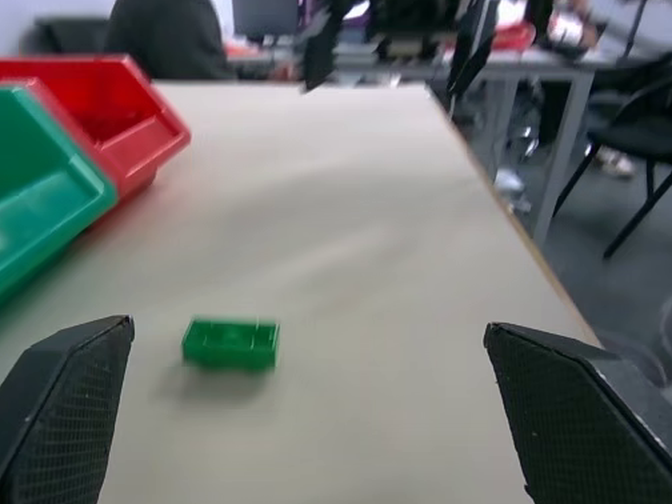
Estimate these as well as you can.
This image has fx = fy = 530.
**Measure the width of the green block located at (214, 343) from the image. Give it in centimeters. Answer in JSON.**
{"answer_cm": 1.7}

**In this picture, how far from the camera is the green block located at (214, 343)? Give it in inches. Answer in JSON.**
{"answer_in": 7.3}

